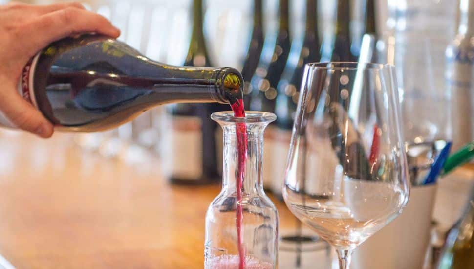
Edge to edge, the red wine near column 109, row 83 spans 8.3 cm.
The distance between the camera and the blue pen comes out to 90.9 cm.
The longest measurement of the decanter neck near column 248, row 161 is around 5.5 cm.
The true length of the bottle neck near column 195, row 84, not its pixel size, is 7.1 cm.
